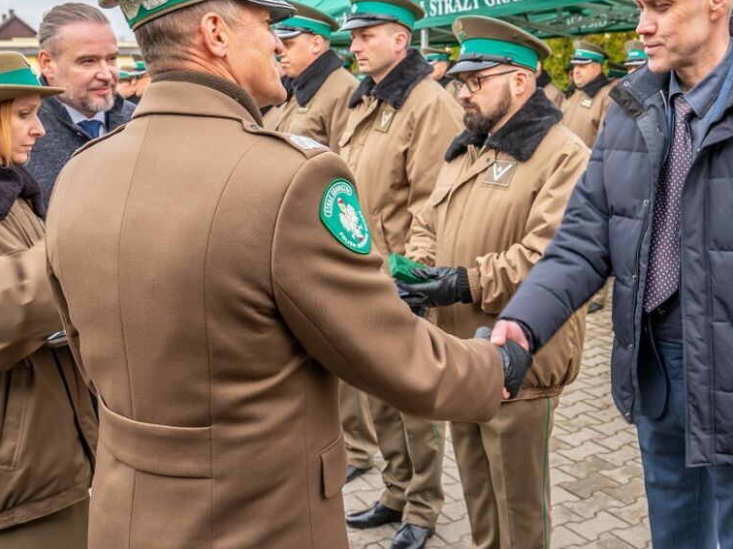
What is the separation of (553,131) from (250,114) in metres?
1.78

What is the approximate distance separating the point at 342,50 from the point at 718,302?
1128 centimetres

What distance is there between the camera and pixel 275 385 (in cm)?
165

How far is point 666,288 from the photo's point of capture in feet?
7.75

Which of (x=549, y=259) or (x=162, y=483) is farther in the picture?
(x=549, y=259)

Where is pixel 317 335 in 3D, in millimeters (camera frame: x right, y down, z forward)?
(-86, 109, 1582)

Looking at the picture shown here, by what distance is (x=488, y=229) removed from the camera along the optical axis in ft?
10.7

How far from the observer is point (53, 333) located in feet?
8.06

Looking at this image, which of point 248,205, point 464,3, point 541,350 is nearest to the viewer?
point 248,205

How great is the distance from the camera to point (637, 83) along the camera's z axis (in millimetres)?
2474

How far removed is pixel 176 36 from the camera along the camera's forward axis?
1739 mm

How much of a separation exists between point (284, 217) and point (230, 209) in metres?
0.10

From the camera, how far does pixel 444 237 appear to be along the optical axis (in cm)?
345

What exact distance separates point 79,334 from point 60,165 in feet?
6.41

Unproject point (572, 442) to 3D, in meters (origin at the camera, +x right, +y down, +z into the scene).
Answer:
(1.22, 1.00, 5.10)

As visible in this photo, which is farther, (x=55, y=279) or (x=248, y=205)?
(x=55, y=279)

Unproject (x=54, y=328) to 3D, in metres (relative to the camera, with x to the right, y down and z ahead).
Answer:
(-0.82, 0.14, 2.41)

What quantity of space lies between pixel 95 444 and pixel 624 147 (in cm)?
181

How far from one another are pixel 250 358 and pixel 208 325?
99 millimetres

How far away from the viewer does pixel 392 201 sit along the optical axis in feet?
14.1

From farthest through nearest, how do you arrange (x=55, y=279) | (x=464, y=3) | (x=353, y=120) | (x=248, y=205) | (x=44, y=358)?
1. (x=464, y=3)
2. (x=353, y=120)
3. (x=44, y=358)
4. (x=55, y=279)
5. (x=248, y=205)

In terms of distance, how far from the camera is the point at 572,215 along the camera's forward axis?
8.69 feet
